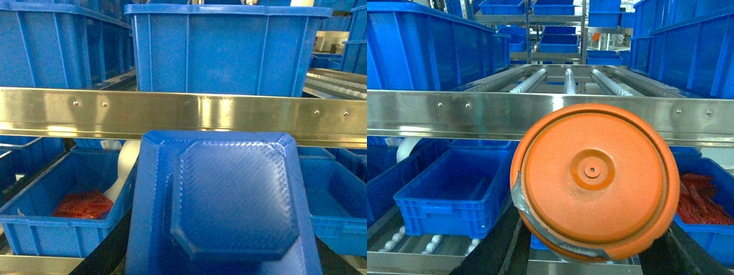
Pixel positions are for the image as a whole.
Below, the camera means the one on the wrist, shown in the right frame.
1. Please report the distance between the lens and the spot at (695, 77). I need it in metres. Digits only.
0.517
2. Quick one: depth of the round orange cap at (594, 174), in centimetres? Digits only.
6.7
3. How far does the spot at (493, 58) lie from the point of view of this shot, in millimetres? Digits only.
837
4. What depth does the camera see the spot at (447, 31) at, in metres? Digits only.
0.507
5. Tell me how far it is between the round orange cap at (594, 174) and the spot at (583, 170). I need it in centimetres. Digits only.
0.3
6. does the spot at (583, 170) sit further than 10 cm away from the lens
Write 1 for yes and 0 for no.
0
